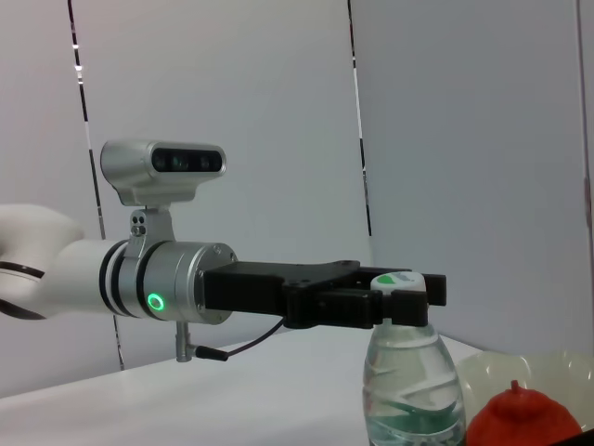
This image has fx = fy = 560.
Q1. What's the camera depth reading for the spot at (426, 216), in centimeters?
A1. 78.6 centimetres

Q2. How far from the camera would you say the spot at (125, 233) is, in centimeters?
A2. 79.4 centimetres

Q3. The spot at (541, 126) and the spot at (370, 217): which of them is farther from the lens?
A3. the spot at (370, 217)

Q4. I want to know how far the spot at (354, 316) is from the spot at (370, 217). Answer in centimeters.
A4. 60.2 centimetres

